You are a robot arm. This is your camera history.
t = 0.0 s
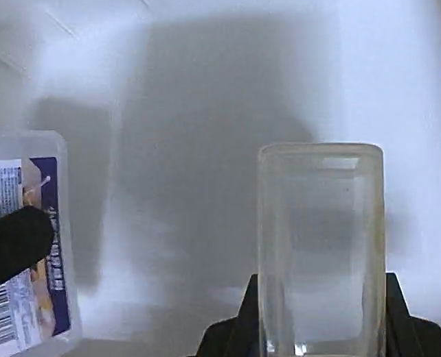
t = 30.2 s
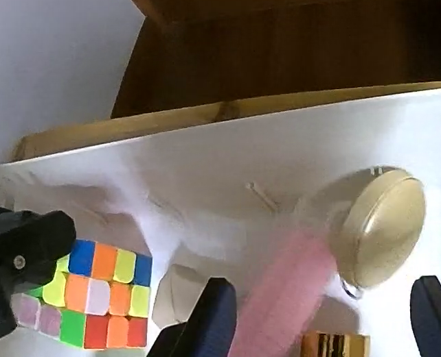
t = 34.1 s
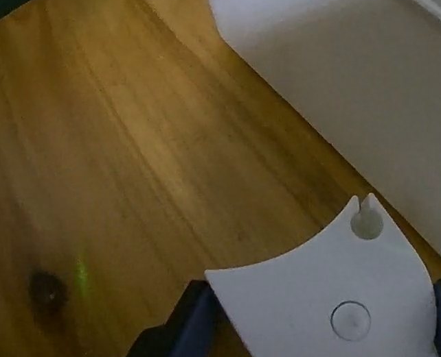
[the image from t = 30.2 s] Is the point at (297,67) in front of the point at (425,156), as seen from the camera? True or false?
False
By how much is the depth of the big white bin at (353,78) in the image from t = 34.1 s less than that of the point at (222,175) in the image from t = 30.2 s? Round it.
0.09 m
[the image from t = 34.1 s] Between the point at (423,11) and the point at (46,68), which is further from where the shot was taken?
The point at (46,68)
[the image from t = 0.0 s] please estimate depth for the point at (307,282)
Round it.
About 0.09 m
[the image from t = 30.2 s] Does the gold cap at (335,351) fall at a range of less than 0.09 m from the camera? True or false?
False
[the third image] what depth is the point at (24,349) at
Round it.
About 0.13 m
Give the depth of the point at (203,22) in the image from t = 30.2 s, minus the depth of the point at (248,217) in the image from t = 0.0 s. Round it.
1.11 m
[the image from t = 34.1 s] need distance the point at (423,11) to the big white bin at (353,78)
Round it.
About 0.04 m
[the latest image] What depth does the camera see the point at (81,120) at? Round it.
About 0.17 m
